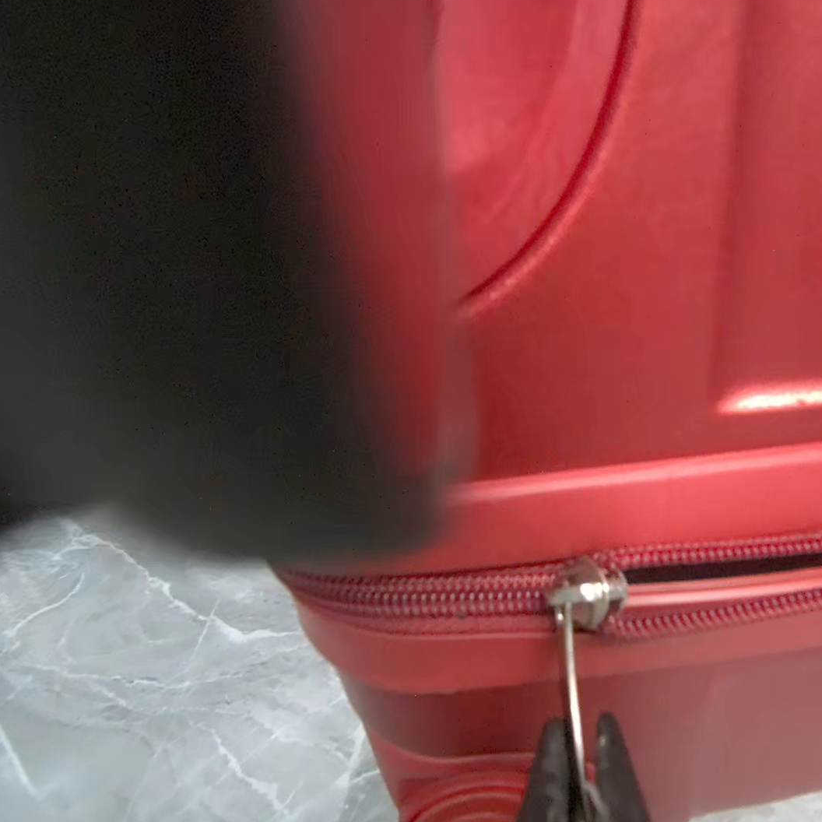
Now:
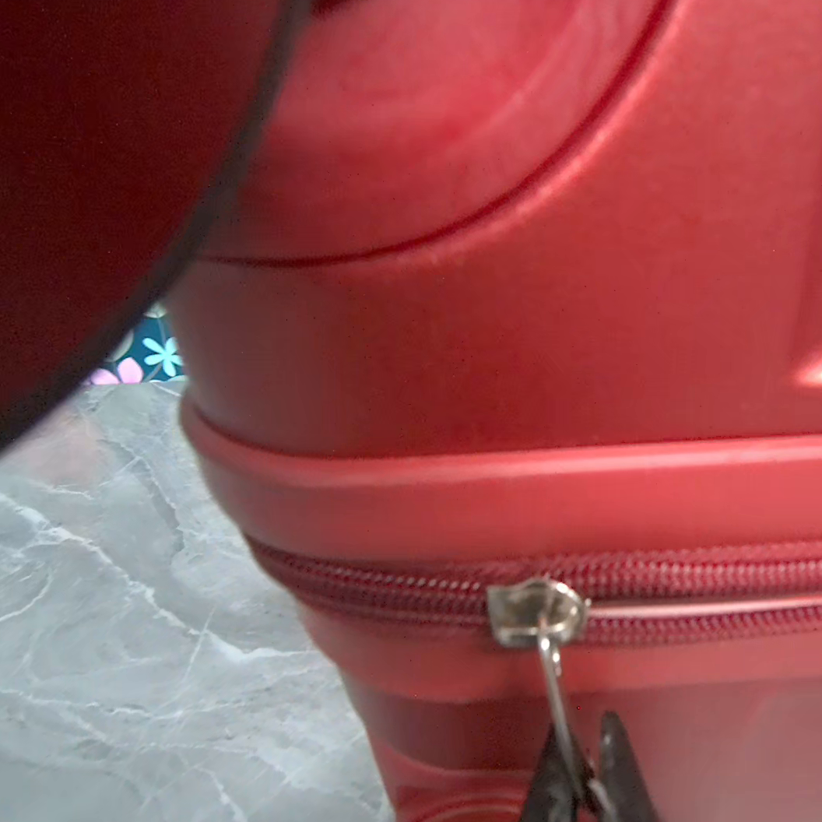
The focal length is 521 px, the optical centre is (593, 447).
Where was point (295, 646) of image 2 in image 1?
[288, 628]
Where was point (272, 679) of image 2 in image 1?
[266, 655]
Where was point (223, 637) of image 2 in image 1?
[226, 622]
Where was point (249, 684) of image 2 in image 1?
[247, 659]
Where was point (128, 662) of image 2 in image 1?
[146, 643]
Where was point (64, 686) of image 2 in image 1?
[93, 663]
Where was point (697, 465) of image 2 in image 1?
moved
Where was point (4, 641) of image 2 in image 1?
[44, 628]
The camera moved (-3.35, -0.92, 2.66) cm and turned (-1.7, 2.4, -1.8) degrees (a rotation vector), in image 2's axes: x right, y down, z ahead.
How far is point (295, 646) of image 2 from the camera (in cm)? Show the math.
Same point in image 1: (288, 628)
Lens distortion: small, but non-square pixels can throw off triangulation
Depth by eye ≈ 21.7 cm
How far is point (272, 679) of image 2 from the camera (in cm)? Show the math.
Same point in image 1: (266, 655)
Lens distortion: small, but non-square pixels can throw off triangulation
Depth by eye ≈ 20.4 cm
